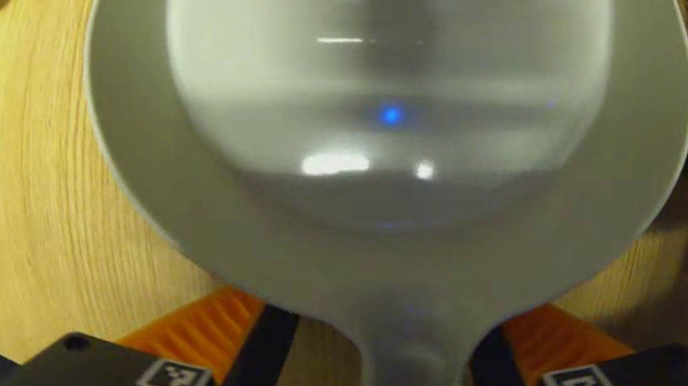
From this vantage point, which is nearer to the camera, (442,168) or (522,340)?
(522,340)

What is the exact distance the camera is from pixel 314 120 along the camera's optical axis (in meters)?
0.173

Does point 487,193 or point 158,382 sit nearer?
point 158,382

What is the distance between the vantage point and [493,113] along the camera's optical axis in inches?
6.66

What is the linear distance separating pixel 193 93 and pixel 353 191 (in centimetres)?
8.9

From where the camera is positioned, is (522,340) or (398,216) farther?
(398,216)

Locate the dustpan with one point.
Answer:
(392, 73)

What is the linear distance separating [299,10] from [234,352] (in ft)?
0.515

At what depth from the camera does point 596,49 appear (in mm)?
158

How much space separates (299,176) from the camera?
17.7 centimetres

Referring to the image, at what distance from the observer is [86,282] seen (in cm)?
19.7

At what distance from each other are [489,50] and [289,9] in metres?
0.095

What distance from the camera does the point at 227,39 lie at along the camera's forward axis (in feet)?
0.537

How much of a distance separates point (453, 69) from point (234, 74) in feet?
0.326

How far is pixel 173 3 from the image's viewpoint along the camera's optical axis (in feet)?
0.517

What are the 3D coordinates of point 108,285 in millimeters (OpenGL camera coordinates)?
(-134, -67, -196)

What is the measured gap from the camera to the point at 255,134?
0.173 meters

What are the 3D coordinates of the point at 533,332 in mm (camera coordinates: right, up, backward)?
(58, -54, -112)
